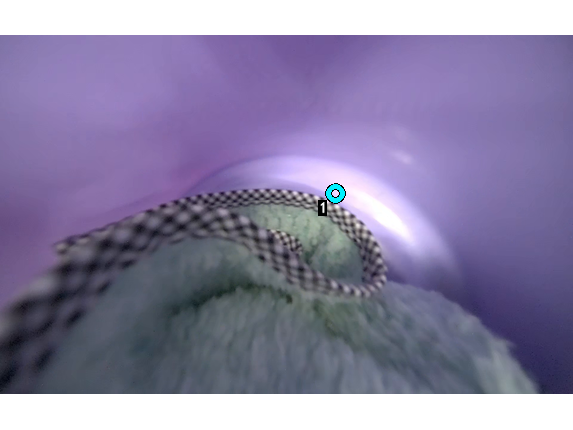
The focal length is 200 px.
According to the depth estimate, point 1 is 9.9 cm from the camera.
